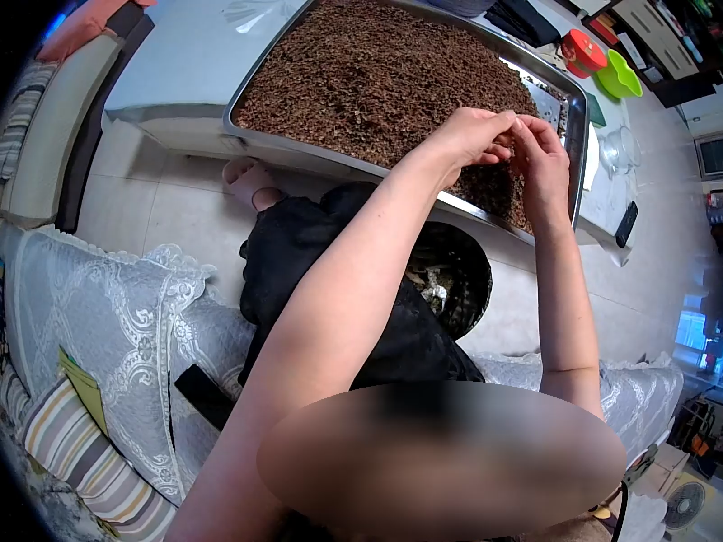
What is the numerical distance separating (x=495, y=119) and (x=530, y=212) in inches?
4.87

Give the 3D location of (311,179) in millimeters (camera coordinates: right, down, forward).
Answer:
(-138, -247, 716)

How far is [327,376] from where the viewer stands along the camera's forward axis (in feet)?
0.704

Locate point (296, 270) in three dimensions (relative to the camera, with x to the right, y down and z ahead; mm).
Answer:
(-61, -1, 254)

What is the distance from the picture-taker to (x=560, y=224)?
25.5cm

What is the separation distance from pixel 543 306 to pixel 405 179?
0.829 feet

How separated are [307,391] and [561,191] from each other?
1.100 feet

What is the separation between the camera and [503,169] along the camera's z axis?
36.2 centimetres

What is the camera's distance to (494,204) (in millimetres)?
372

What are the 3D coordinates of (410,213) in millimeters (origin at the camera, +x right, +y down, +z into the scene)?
(41, -49, 233)

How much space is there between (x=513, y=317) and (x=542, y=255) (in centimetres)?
68.1

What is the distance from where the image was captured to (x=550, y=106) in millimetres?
383

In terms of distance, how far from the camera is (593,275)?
0.911m

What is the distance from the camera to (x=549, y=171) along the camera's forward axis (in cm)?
25.0

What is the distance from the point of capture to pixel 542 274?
0.992 feet

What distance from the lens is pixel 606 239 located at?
18.05 inches

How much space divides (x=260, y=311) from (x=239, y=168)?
1.733 ft
